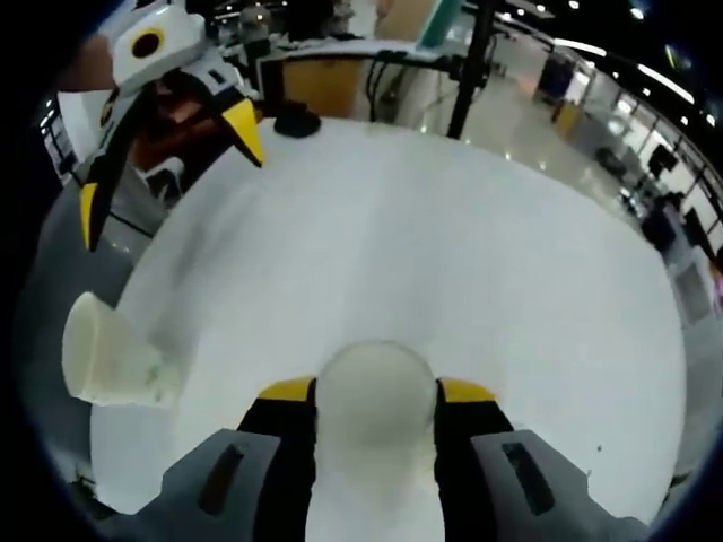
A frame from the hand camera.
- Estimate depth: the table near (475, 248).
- roughly 9.6 inches
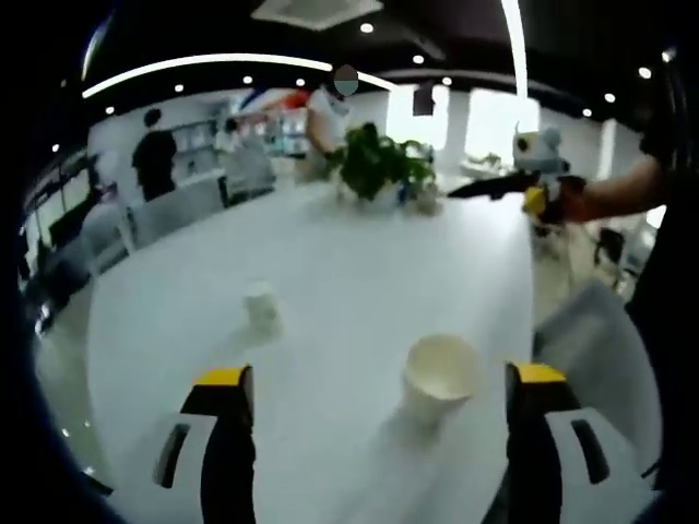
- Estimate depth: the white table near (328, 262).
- roughly 21.3 inches
